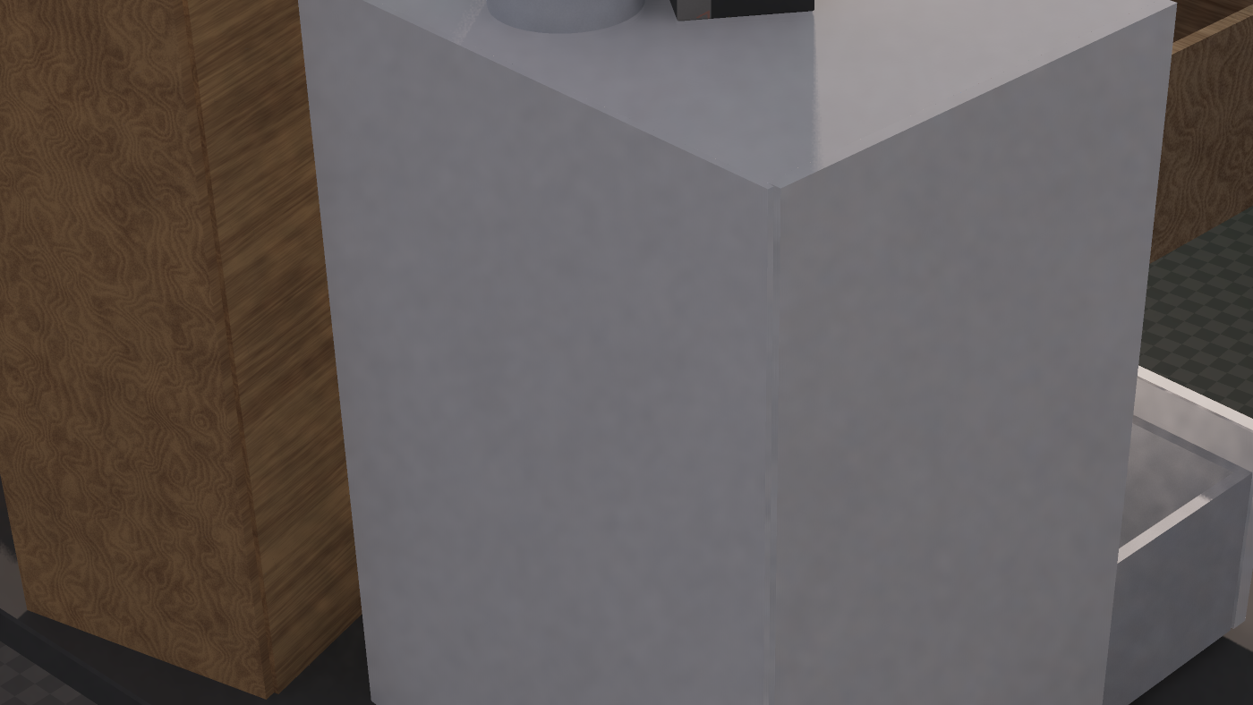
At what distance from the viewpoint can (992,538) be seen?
1.182 meters

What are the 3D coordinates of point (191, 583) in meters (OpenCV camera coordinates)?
(-0.259, 0.138, 1.406)

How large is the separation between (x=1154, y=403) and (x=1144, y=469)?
43 mm

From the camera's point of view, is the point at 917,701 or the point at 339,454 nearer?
the point at 917,701

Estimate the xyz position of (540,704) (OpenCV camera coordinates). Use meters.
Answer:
(-0.046, 0.189, 1.266)

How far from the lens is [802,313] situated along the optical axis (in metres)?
1.002

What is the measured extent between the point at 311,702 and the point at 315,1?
462 millimetres

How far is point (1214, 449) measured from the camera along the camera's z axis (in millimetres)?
1400

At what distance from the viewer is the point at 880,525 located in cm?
110.7

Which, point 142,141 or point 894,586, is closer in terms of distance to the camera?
point 894,586

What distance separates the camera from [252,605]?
1.387 m

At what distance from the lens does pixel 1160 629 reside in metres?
1.380

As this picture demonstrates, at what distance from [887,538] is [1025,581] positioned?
0.138m

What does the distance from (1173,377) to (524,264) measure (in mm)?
1907

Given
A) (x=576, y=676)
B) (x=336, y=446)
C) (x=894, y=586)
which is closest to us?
(x=894, y=586)

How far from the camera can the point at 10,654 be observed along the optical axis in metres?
2.476

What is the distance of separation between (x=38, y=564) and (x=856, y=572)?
1.975ft

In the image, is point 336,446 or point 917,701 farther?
point 336,446

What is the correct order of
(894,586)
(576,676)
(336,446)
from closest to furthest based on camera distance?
(894,586) → (576,676) → (336,446)

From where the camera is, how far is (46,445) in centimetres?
141.2

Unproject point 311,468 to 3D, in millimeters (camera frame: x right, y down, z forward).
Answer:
(-187, 69, 1400)

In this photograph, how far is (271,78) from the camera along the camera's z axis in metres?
1.269

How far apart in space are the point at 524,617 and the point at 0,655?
4.539 ft
